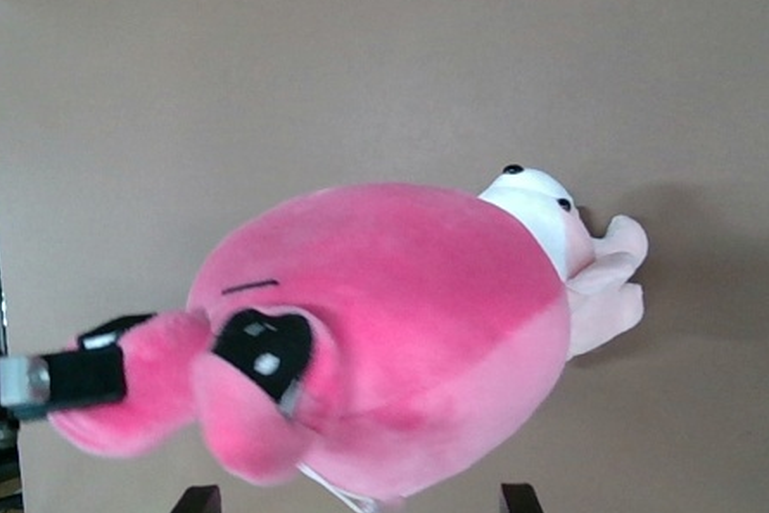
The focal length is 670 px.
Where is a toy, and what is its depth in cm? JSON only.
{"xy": [400, 334], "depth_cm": 24.3}
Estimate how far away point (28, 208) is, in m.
1.242
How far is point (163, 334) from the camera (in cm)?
28.3
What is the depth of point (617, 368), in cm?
57.5
